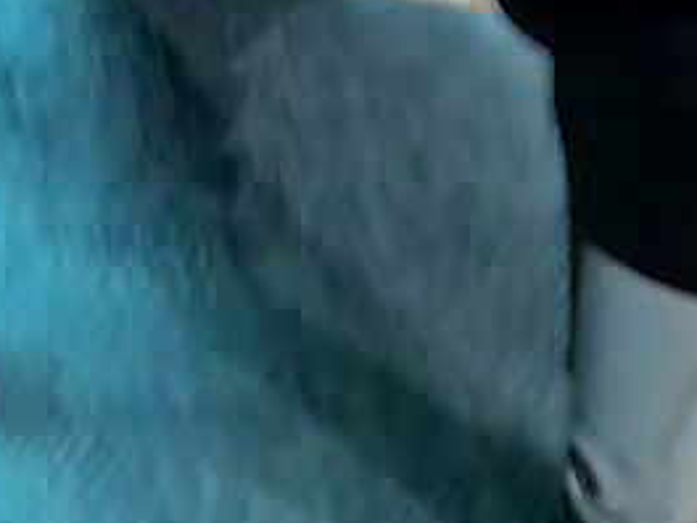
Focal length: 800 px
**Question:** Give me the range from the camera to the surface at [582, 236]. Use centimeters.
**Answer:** 8.3

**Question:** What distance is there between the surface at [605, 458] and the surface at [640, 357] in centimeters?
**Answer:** 1.9

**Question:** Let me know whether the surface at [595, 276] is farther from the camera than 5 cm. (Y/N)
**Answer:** Y.

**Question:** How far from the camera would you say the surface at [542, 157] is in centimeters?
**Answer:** 12.9

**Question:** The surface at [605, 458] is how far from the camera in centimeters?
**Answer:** 9.9

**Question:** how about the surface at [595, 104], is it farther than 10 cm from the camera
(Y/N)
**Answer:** N.

